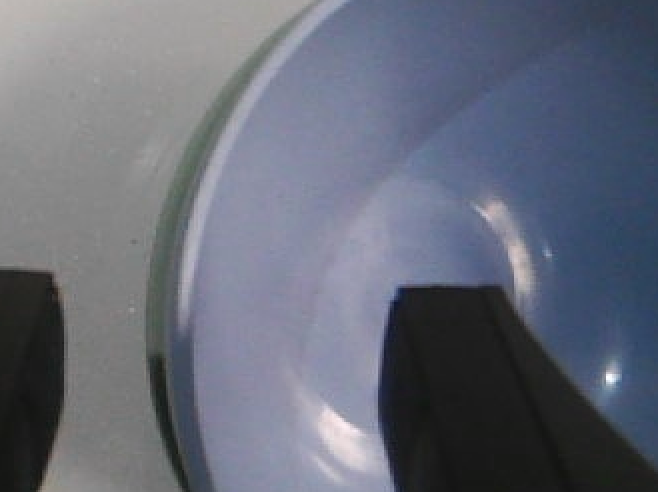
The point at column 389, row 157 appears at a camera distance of 20.3 cm.
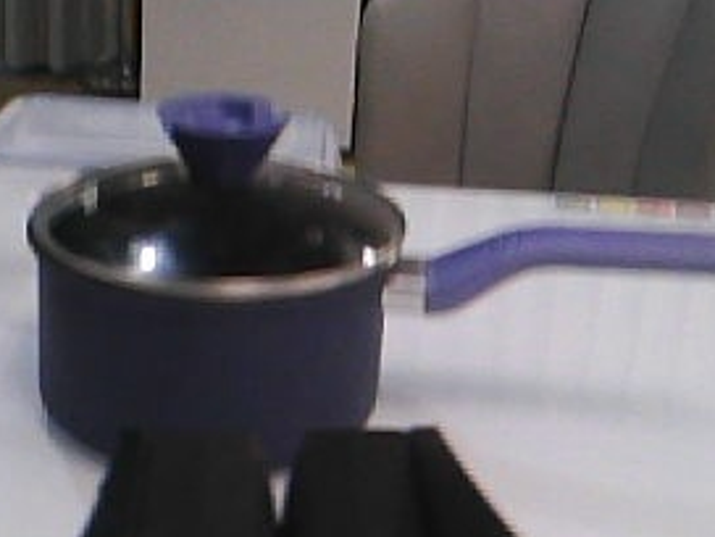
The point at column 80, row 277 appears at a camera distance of 53.1 cm.
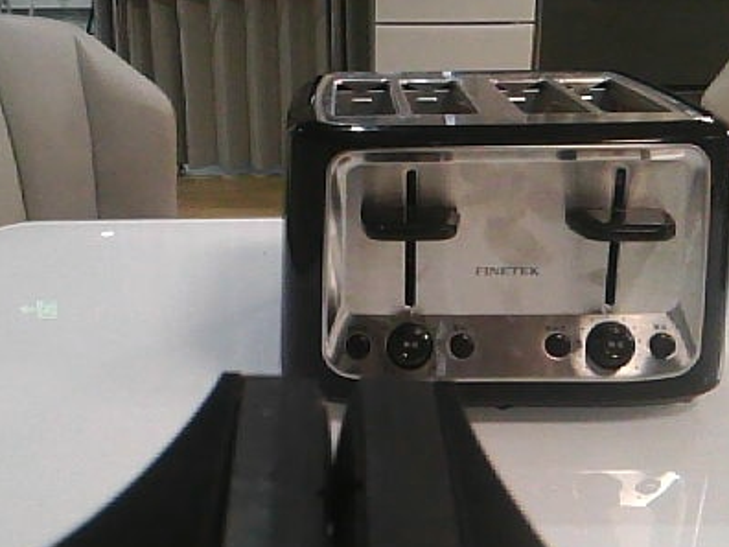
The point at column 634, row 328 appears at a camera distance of 52.5 cm.
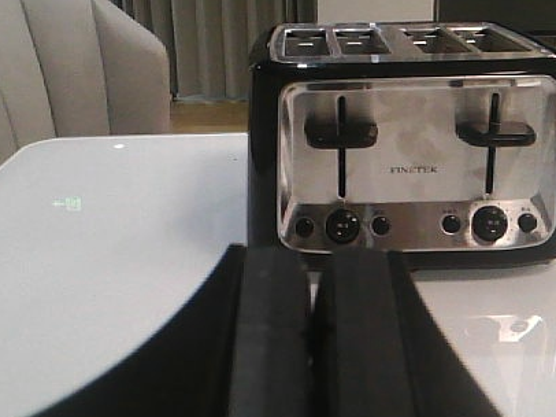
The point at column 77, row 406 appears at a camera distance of 7.5 cm.
